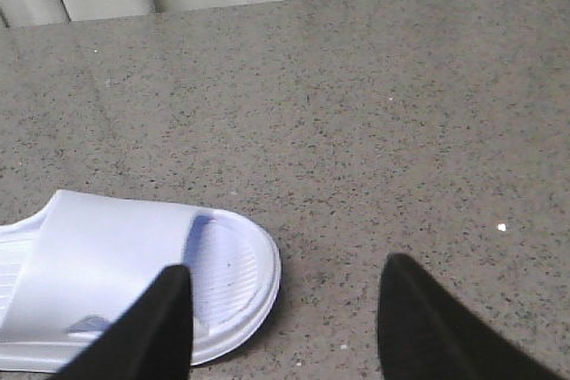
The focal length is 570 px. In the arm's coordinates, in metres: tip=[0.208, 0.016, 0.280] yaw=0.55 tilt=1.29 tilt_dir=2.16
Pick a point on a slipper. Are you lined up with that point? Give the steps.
Slipper: pixel (15, 297)
Spot straight below the gripper: below the picture
Offset right in the picture ≈ -0.145 m
Offset up in the picture ≈ 0.103 m
Picture right, in the arm's axes = (cos(yaw), sin(yaw)) = (cos(0.55), sin(0.55)) = (0.853, 0.523)
Picture up, in the arm's axes = (-sin(yaw), cos(yaw)) = (-0.523, 0.853)
Move = offset right * picture right + offset up * picture up = -0.145 * (0.853, 0.523) + 0.103 * (-0.523, 0.853) = (-0.178, 0.012) m
Goal = tip + move = (0.208, 0.016) + (-0.178, 0.012) = (0.030, 0.028) m
Length of the move = sqrt((-0.178)^2 + 0.012^2) = 0.178 m
Lined up (within 0.02 m)? 0.178 >= 0.02, so no
